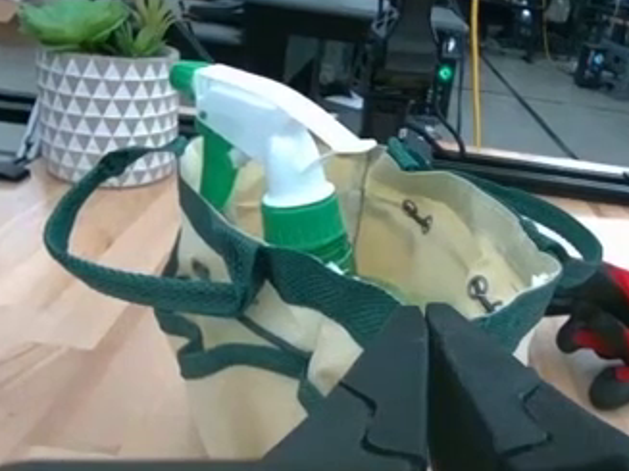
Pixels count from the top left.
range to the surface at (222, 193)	25 centimetres
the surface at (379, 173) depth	30 centimetres
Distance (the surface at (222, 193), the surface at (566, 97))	623 centimetres
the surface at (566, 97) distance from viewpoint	581 centimetres
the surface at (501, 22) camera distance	585 centimetres
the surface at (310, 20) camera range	116 centimetres
